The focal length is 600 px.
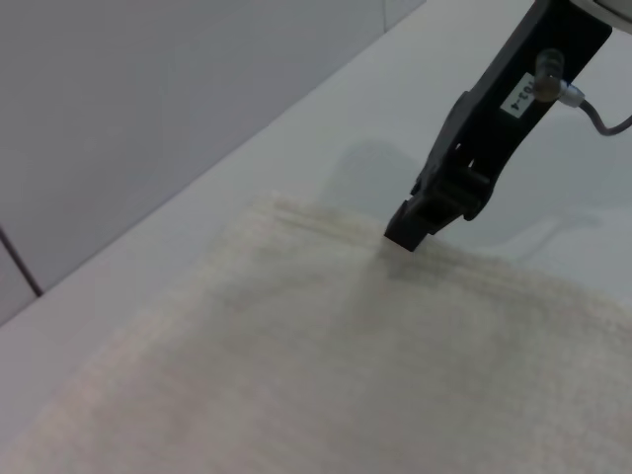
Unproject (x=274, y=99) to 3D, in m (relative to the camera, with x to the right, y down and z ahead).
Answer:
(-0.028, -0.113, 0.482)

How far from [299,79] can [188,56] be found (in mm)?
122

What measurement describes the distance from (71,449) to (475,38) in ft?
1.508

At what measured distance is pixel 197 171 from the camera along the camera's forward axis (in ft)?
1.458

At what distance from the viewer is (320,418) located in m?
0.281

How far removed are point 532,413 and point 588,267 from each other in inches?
3.84

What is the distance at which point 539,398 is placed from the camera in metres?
0.268

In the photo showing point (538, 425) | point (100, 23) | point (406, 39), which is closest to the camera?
point (538, 425)

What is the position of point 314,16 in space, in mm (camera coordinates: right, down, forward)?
(4, -180, 487)

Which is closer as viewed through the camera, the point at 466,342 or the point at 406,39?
the point at 466,342

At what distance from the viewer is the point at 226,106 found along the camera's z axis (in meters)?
0.444

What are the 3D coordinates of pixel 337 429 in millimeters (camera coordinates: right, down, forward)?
(13, 86, 275)

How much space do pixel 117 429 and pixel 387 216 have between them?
198 mm

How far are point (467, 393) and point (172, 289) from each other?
0.184m

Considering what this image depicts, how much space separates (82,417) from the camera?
0.307m

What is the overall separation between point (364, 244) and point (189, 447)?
15.4 centimetres

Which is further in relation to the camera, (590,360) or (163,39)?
(163,39)

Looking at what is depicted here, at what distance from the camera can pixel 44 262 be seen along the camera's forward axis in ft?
1.214

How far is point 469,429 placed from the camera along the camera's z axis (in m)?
0.263

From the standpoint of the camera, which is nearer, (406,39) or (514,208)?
(514,208)

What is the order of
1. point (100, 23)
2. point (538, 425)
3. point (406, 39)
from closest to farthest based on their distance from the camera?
point (538, 425) → point (100, 23) → point (406, 39)

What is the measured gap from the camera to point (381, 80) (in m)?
0.517

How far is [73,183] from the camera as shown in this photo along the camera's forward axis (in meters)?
0.367
